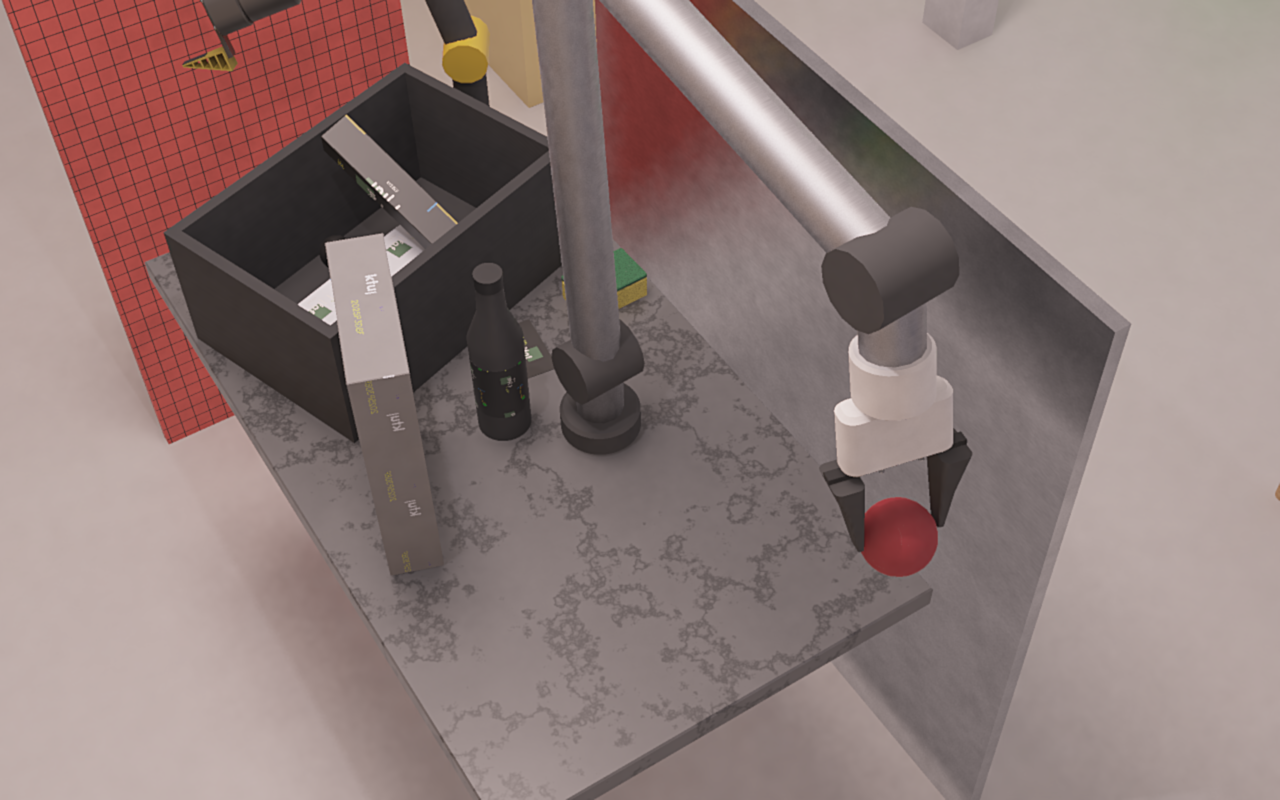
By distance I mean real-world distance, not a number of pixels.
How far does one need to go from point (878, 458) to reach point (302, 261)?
3.073 ft

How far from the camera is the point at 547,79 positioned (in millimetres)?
1422

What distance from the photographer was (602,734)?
1.530 m

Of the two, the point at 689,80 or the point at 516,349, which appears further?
the point at 516,349

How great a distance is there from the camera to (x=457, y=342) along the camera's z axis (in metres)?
1.843

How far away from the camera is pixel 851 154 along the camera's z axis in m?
1.719

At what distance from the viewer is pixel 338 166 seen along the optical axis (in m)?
1.913

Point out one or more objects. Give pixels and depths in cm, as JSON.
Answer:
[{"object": "ball", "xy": [899, 537], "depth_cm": 130.5}, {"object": "bottle", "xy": [497, 360], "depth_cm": 167.0}]

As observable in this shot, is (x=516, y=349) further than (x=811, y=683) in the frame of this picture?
No

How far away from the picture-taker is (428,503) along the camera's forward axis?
1579mm

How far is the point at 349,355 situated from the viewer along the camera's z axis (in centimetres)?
144.9

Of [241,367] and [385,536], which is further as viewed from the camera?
[241,367]

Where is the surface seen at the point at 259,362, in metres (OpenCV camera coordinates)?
(-0.429, -0.042, 1.802)

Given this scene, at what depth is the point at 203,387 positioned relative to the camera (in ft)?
8.577

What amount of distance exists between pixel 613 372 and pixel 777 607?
29.7cm

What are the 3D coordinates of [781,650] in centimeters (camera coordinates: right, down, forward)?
(14.1, 24.9, 158.9)

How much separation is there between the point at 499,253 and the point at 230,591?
91.8 cm

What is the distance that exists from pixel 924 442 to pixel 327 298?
2.611 feet
